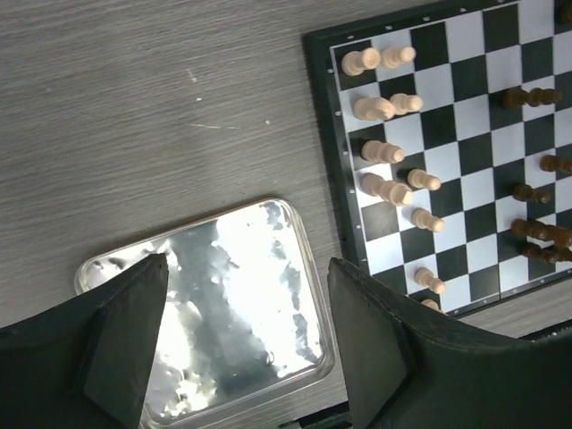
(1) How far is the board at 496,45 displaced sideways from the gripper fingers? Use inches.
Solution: 7.9 right
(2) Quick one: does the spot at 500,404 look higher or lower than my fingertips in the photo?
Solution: lower
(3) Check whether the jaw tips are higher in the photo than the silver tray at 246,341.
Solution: yes
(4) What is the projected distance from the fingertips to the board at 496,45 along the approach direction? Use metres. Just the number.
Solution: 0.221
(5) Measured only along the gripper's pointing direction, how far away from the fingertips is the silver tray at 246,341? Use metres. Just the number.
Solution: 0.055
